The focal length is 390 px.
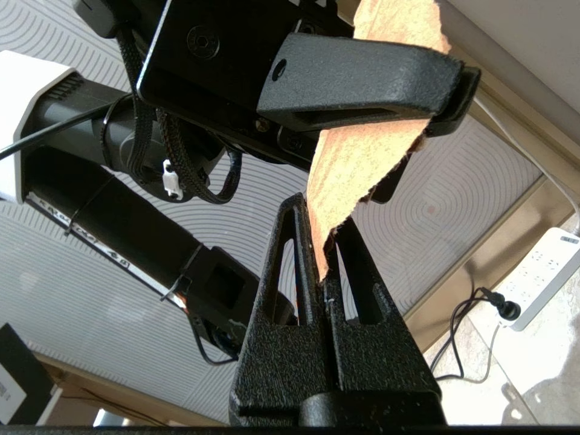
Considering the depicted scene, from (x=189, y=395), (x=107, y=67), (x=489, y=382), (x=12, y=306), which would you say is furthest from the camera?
(x=189, y=395)

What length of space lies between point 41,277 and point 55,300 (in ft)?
0.24

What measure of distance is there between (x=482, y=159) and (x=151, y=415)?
1072mm

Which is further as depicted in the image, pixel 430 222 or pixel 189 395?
pixel 189 395

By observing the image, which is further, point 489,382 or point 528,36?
point 489,382

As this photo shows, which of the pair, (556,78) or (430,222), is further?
(430,222)

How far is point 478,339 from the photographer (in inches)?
35.40

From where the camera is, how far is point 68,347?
1006mm

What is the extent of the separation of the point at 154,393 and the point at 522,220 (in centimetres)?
104.4

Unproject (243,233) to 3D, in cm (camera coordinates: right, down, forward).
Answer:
(-10.7, 3.6, 88.0)

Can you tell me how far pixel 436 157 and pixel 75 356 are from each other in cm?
102.7

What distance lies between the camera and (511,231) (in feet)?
2.91

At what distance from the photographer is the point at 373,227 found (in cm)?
88.4

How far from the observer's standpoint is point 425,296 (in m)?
0.97

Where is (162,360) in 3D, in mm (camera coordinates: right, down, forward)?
(-345, 384, 1038)

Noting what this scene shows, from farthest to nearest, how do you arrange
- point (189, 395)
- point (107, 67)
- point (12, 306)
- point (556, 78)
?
point (189, 395), point (12, 306), point (107, 67), point (556, 78)

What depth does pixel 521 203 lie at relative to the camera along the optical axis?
0.86 metres

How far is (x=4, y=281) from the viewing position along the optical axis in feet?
2.98

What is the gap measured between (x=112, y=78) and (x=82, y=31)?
89mm

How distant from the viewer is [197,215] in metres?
0.86

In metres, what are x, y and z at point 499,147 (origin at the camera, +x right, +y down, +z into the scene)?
(0.428, -0.143, 0.815)

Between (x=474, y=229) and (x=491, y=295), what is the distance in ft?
0.49

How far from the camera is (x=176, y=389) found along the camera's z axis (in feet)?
3.57
